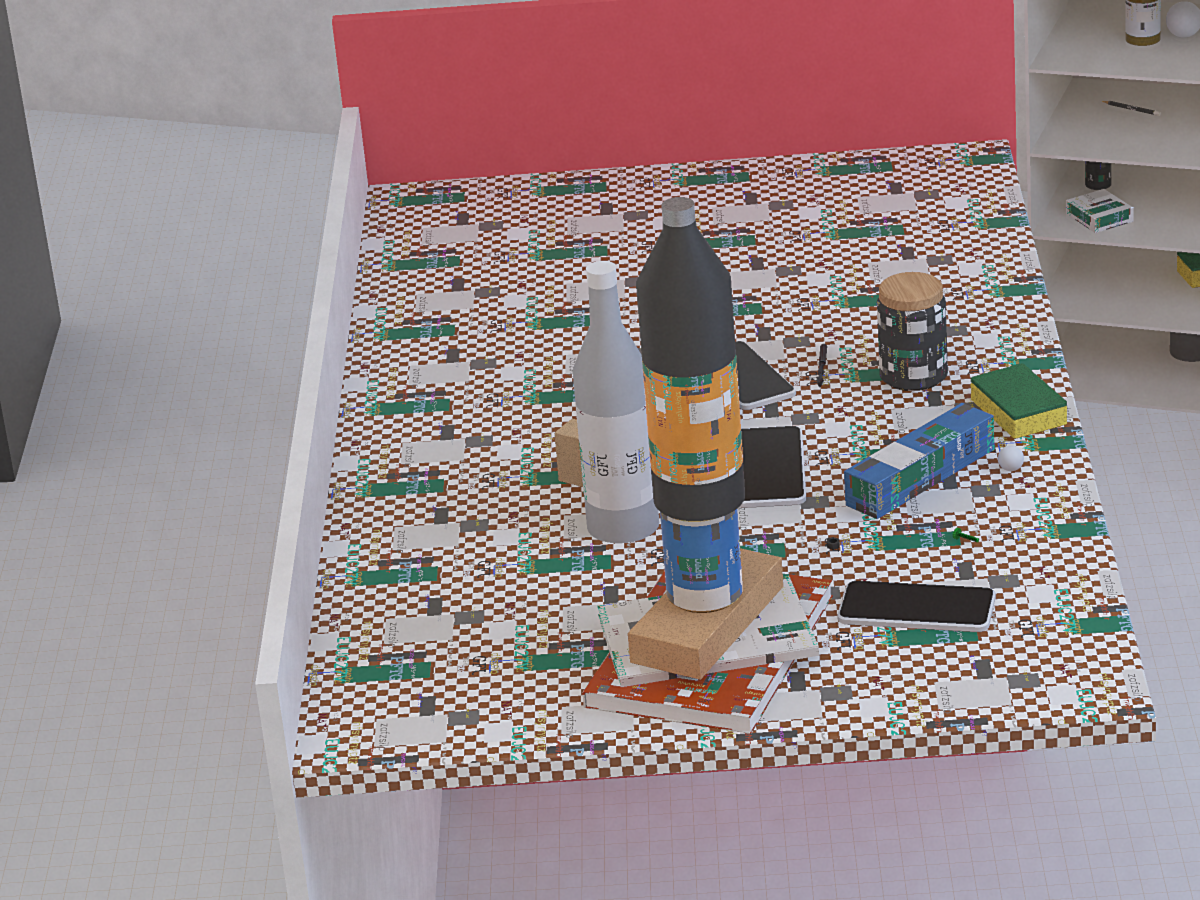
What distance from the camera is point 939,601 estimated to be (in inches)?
133.11

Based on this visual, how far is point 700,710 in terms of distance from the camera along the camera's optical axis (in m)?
3.230

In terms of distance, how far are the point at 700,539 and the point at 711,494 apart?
54mm

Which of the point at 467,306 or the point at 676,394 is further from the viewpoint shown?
the point at 467,306

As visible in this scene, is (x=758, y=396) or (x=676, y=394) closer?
(x=676, y=394)

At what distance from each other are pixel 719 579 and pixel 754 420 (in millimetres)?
499

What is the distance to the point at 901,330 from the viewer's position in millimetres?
3729

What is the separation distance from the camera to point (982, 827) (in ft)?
15.217

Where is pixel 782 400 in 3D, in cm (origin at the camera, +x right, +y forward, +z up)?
(20.2, 377.5, 5.5)

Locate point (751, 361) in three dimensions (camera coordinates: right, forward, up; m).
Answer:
(0.170, 3.842, 0.100)

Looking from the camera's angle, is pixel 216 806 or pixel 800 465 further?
pixel 216 806

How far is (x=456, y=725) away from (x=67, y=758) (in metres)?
1.806

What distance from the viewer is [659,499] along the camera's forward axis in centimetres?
323.9

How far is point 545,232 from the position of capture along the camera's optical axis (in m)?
4.188

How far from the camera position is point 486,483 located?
3668 mm

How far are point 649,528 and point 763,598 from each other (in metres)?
0.234

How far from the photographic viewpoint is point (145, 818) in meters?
4.808
